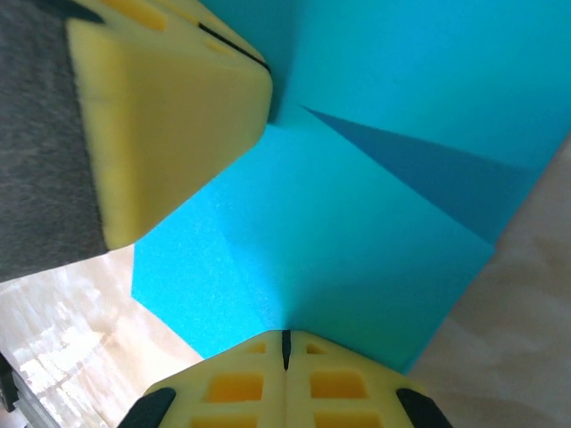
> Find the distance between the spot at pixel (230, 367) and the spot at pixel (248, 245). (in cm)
It's about 3.3 cm.
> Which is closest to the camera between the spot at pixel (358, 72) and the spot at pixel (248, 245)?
Should be the spot at pixel (358, 72).
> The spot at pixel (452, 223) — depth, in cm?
I'd estimate 6.3 cm.
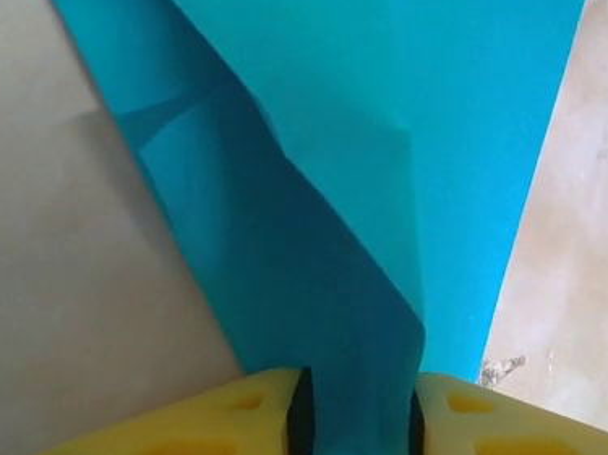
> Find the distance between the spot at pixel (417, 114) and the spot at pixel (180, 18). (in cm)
It's about 3.8 cm.
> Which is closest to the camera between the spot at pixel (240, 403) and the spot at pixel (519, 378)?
Should be the spot at pixel (240, 403).
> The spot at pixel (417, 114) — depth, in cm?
I'd estimate 9.6 cm.
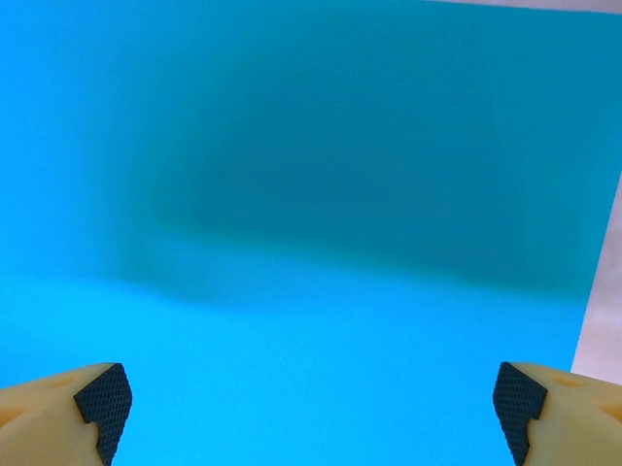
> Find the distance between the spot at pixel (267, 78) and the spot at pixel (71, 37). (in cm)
It's about 5.5 cm.
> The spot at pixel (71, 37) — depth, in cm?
I'd estimate 10.5 cm.
